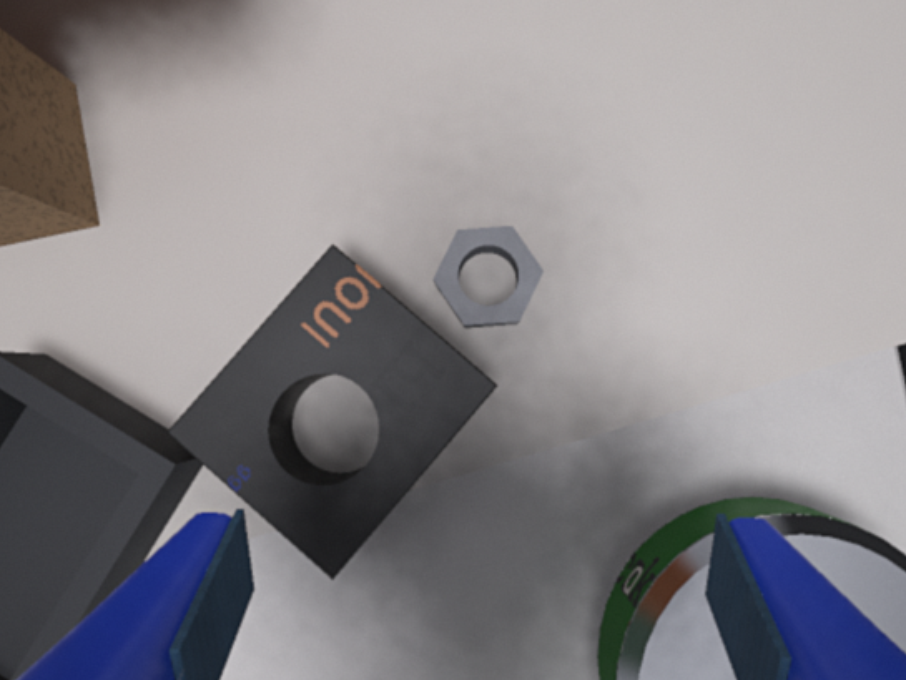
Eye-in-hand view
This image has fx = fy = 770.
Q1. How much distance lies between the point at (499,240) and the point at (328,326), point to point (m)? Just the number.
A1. 0.05

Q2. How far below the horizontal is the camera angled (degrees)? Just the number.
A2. 87

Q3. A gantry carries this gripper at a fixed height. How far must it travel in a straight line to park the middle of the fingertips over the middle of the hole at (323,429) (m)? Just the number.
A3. 0.04

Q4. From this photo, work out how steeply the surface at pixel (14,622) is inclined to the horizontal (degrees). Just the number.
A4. 0

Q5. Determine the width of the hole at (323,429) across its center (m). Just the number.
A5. 0.03

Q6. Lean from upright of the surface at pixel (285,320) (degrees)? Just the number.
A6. 90

